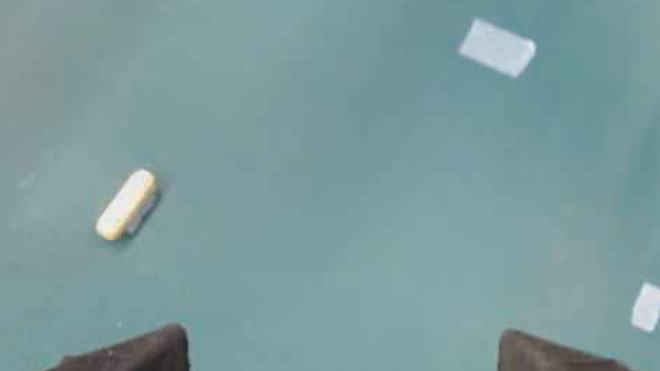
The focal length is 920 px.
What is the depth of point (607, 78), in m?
0.36
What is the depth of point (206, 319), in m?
0.29
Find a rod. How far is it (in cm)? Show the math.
Position in the image: (127, 203)
Edge pixels: (106, 240), (154, 174)
Apparent size = √((154 − 106)² + (240 − 174)²) = 82 px
True size ≈ 2.7 cm
Distance from the camera = focal length × true size ÷ apparent size = 920 × 2.7 ÷ 82 = 30.3 cm
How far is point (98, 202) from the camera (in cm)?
29.5
